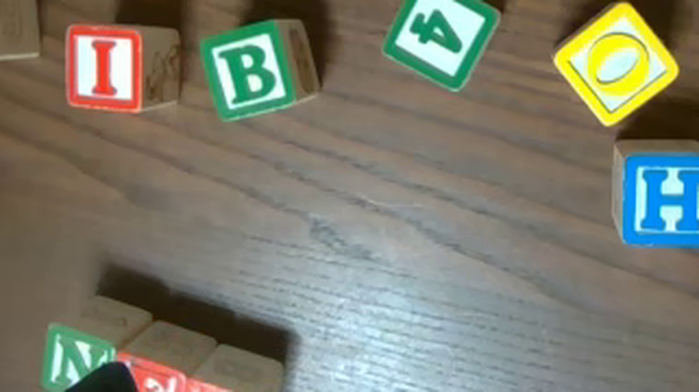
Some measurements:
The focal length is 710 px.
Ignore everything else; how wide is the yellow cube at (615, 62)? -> roughly 3.0cm
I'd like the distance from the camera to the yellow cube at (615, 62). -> roughly 22.5cm
